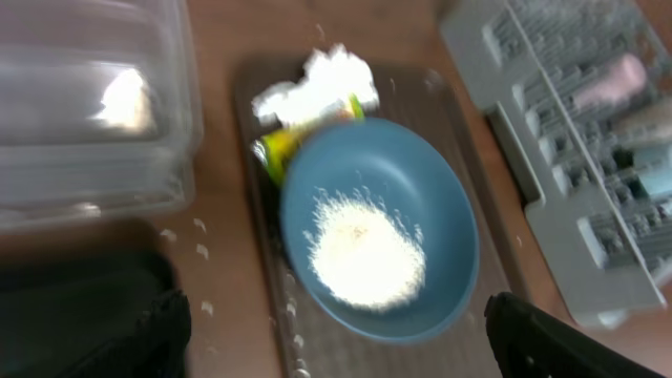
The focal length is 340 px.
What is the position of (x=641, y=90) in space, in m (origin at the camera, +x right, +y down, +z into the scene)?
(0.519, -0.170, 0.579)

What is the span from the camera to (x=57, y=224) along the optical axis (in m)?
0.240

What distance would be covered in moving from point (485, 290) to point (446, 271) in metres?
0.080

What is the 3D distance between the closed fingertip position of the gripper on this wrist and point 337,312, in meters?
0.201

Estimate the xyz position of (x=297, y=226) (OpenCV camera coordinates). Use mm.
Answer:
(-37, 33, 308)

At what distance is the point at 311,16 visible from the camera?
1.392ft

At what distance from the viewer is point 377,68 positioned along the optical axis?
440mm

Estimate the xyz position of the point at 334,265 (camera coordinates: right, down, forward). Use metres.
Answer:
(-0.004, 0.070, 0.318)

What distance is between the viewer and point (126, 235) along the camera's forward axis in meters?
0.257

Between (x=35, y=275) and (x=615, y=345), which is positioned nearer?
(x=35, y=275)

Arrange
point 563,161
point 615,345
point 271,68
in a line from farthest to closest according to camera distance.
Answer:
point 615,345
point 563,161
point 271,68

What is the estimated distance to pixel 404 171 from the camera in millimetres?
373

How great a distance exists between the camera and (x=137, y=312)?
0.798 feet

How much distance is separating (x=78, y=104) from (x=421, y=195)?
1.076ft

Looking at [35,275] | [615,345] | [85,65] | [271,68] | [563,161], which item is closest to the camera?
[35,275]

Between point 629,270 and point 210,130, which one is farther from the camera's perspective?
point 629,270

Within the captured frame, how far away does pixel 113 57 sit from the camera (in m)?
0.299

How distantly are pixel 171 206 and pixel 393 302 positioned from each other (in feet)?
0.714

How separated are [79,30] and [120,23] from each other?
34mm

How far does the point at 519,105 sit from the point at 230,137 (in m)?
0.366

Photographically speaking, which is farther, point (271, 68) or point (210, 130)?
point (271, 68)

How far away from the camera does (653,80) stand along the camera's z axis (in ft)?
2.007

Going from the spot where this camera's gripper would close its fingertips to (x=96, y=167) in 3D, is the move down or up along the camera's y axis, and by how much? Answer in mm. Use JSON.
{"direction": "up", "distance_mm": 49}

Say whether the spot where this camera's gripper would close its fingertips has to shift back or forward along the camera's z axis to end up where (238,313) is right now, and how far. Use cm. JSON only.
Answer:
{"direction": "forward", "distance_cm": 17.7}

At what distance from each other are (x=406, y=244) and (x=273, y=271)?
5.71 inches

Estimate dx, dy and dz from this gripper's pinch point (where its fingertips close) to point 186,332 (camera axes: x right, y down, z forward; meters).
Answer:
(-0.043, 0.007, 0.002)

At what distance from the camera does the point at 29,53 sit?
0.893 ft
